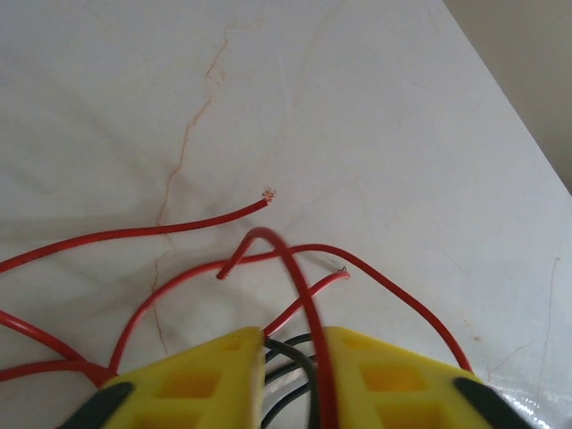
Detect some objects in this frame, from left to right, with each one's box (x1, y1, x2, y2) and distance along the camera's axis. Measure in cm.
1. black wire: [265, 333, 312, 364]; 15.6 cm
2. black wire: [265, 355, 315, 386]; 15.2 cm

